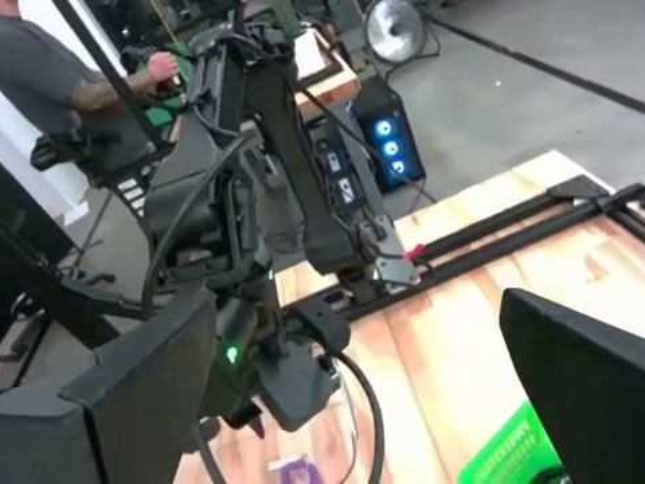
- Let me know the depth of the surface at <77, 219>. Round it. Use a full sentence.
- The distance from the camera to the surface at <77, 219> is 3.9 metres.
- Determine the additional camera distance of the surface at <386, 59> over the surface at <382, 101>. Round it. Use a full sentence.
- Relative to the camera, the surface at <386, 59> is deeper than the surface at <382, 101> by 1.5 metres.
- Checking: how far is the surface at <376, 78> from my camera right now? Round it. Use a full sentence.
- The scene depth at the surface at <376, 78> is 2.4 metres.
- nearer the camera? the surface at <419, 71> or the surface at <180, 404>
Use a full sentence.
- Comparing the surface at <419, 71> with the surface at <180, 404>, the nearer to the camera is the surface at <180, 404>.
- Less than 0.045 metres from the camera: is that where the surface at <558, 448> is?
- nope
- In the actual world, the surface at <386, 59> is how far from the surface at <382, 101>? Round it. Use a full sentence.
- The distance from the surface at <386, 59> to the surface at <382, 101> is 1.7 metres.
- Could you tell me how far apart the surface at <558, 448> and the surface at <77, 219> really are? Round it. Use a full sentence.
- The real-world distance between the surface at <558, 448> and the surface at <77, 219> is approximately 4.5 metres.
